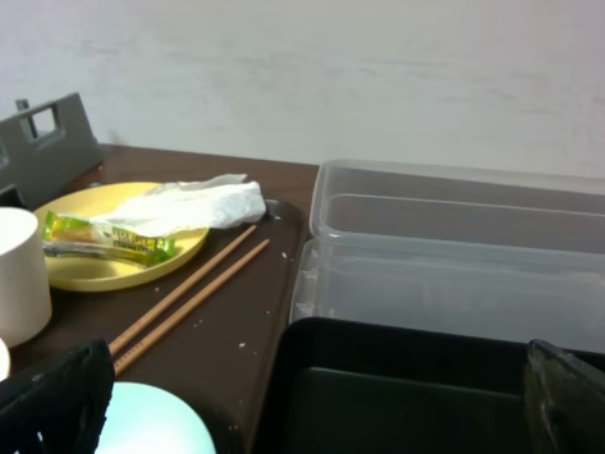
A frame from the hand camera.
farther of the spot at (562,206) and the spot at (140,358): the spot at (562,206)
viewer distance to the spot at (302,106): 22.9 inches
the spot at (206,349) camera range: 12.1 inches
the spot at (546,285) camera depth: 15.4 inches
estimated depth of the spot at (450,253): 15.6 inches
